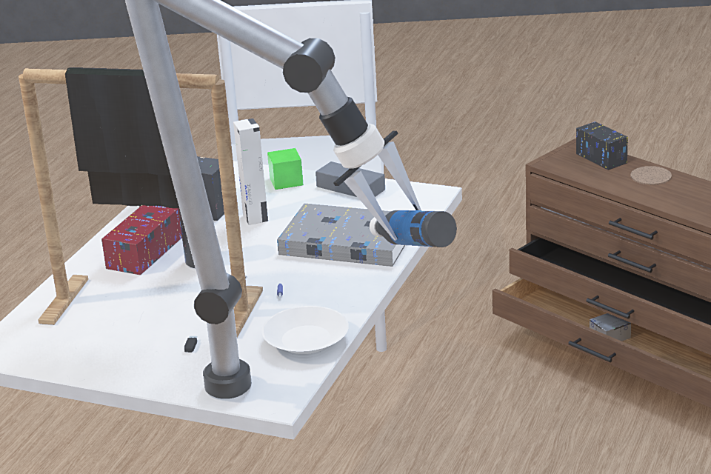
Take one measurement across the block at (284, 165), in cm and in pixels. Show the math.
Real size ~ 7.9 cm
Edges: (282, 149), (288, 187)
Size in pixels = sqrt((288 - 282)**2 + (187 - 149)**2) = 38 px
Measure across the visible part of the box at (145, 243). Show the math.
Real size ~ 9.9 cm
Edges: (125, 218), (158, 258)
Size in pixels = sqrt((158 - 125)**2 + (258 - 218)**2) = 52 px
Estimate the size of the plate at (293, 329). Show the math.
Real size ~ 14.4 cm
Edges: (262, 329), (347, 329)
Size in pixels = 347 - 262 = 85 px
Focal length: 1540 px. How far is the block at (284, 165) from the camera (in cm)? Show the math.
Depth = focal length * real size / size in pixels = 1540 * 7.9 / 38 = 320.2 cm
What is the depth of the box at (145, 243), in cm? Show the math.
Depth = focal length * real size / size in pixels = 1540 * 9.9 / 52 = 293.2 cm
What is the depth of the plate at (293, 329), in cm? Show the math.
Depth = focal length * real size / size in pixels = 1540 * 14.4 / 85 = 260.9 cm
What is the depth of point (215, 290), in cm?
235.8
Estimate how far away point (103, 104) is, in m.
2.518
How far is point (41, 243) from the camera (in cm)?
481.0
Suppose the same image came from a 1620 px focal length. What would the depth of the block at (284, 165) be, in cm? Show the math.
Depth = focal length * real size / size in pixels = 1620 * 7.9 / 38 = 336.8 cm
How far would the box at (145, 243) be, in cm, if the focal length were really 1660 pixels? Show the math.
Depth = focal length * real size / size in pixels = 1660 * 9.9 / 52 = 316.0 cm
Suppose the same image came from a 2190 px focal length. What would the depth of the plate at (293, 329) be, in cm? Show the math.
Depth = focal length * real size / size in pixels = 2190 * 14.4 / 85 = 371.0 cm
